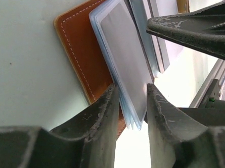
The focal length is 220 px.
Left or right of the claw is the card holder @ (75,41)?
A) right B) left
B)
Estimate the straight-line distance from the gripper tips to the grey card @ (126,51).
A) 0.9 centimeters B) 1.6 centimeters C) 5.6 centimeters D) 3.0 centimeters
D)
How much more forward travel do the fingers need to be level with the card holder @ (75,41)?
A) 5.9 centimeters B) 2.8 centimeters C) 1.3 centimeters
C)
